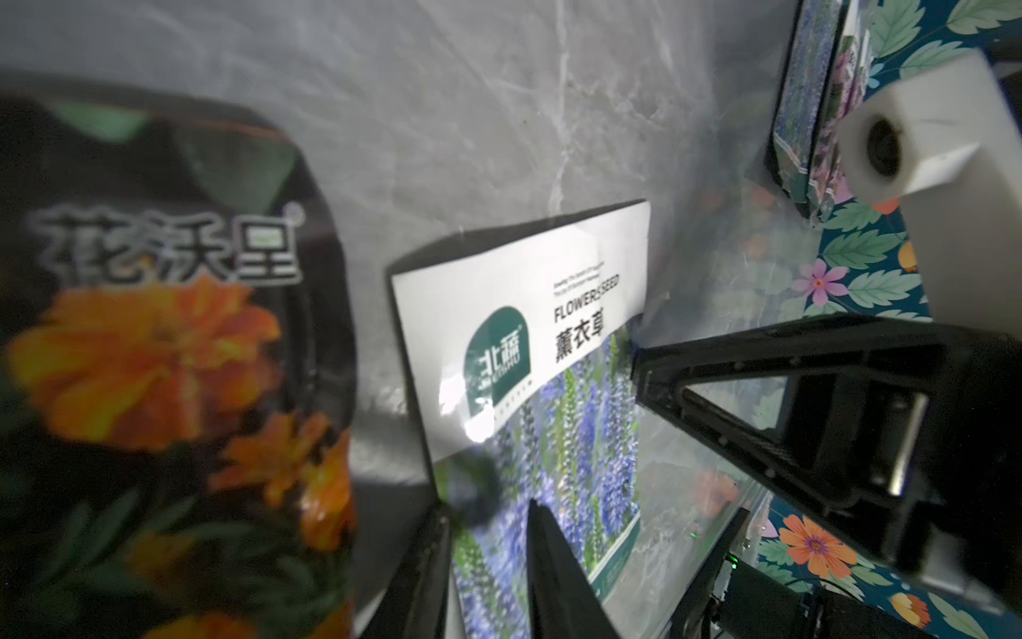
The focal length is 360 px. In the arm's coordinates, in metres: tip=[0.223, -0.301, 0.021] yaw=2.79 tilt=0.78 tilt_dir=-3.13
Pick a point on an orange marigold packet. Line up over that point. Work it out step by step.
Orange marigold packet: at (166, 360)
Going straight down, the gripper lands at: (467, 500)
Error right in the image ≈ -0.058 m
Error up in the image ≈ 0.052 m
Image right, in the arm's axes = (cos(yaw), sin(yaw)) = (cos(2.79), sin(2.79)) = (-0.939, 0.344)
Image up, in the arm's axes = (-sin(yaw), cos(yaw)) = (-0.344, -0.939)
Move = error right · image right + error up · image up = -0.058 · (-0.939, 0.344) + 0.052 · (-0.344, -0.939) = (0.037, -0.069) m
Goal = tip + move = (0.223, -0.301) + (0.037, -0.069) = (0.260, -0.370) m
Length of the move = √(0.037² + (-0.069)²) = 0.078 m
Lined up before moving (within 0.02 m)? 0.078 ≥ 0.02, so no
